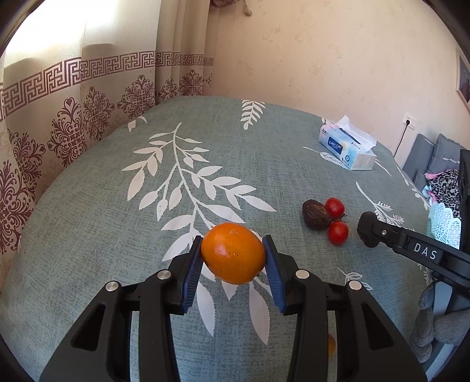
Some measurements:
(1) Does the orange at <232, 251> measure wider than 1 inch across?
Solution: Yes.
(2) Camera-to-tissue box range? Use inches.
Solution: Approx. 12.2 inches.
